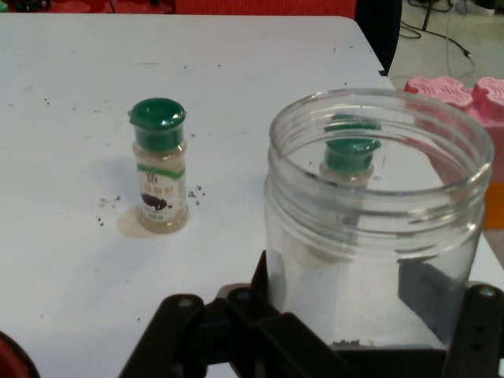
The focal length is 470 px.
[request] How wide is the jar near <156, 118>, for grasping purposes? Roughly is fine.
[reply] roughly 3 cm
